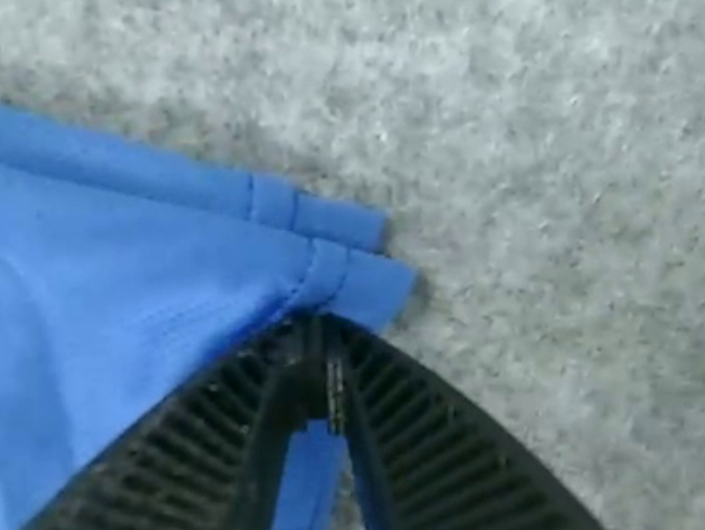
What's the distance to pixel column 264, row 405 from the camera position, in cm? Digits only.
10.8
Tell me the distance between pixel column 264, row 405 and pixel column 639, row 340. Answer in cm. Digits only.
6.9
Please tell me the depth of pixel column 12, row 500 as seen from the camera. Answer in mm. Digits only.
138
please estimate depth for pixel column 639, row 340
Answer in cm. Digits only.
13.4
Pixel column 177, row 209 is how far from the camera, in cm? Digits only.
12.0
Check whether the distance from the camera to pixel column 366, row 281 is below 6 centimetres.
No
